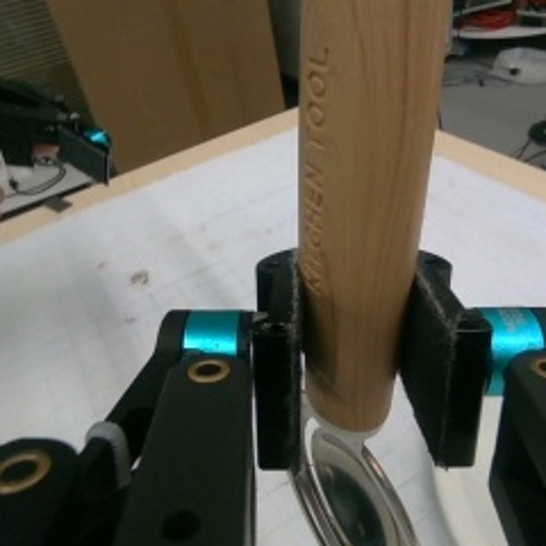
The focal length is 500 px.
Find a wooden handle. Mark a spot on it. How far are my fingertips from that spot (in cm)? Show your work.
Where the fingertips would meet: pixel (337, 300), depth ≈ 11.2 cm
Wooden handle: pixel (374, 39), depth ≈ 6.9 cm
Ahead = object depth − fingertip depth = 6.9 − 11.2 = -4.3 cm
Right of the fingertips ≈ 0.2 cm
Down from the fingertips ≈ -3.9 cm
Distance = √(ahead² + right² + down²) = √((-4.3)² + 0.2² + (-3.9)²) = 5.8 cm
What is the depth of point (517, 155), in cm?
177.9
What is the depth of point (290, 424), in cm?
8.0
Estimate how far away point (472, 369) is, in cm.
7.6
